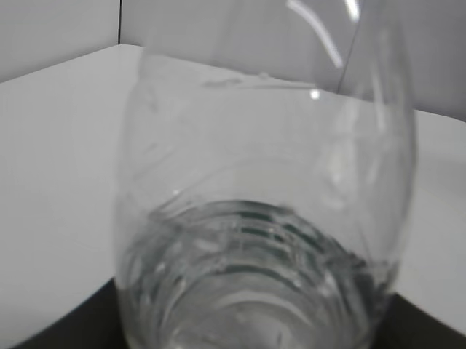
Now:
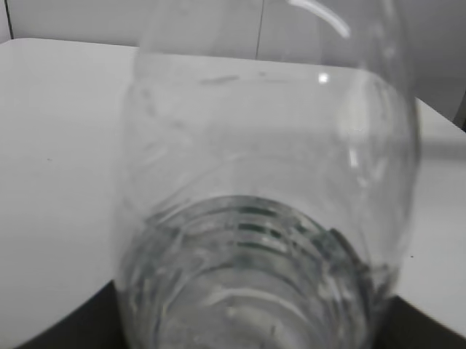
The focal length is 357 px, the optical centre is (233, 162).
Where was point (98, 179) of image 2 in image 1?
[188, 188]
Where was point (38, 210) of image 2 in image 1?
[135, 207]
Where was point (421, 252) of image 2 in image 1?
out of view
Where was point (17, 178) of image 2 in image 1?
[118, 174]
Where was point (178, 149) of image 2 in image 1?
[260, 173]
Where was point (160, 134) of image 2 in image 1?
[245, 156]
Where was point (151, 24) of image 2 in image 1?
[244, 51]
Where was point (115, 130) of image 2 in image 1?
[204, 145]
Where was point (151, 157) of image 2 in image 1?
[236, 177]
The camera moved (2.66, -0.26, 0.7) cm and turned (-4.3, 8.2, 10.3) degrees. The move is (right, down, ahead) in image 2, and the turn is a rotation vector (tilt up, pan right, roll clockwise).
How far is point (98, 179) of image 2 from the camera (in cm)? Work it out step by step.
Match in image 1: (188, 188)
Lens distortion: small
Corrected for the turn = (188, 188) rotated by (4.3, -8.2, -10.3) degrees = (138, 174)
Shift in x = 138 - 98 = 40 px
Pixels from centre = 138 - 233 = -95 px
Depth = (focal length · move right - pixels from centre · move ahead) / shift = (357 · 2.66 - (-95) · 0.7) / 40 = (949.62 - (-66.5)) / 40 = 1016.12 / 40 = 25.4 cm
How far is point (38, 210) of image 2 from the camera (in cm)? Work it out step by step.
Match in image 1: (135, 207)
Lens distortion: small
Corrected for the turn = (135, 207) rotated by (4.3, -8.2, -10.3) degrees = (87, 204)
Shift in x = 87 - 38 = 49 px
Pixels from centre = 87 - 233 = -146 px
Depth = (focal length · move right - pixels from centre · move ahead) / shift = (357 · 2.66 - (-146) · 0.7) / 49 = (949.62 - (-102.2)) / 49 = 1051.82 / 49 = 21.5 cm
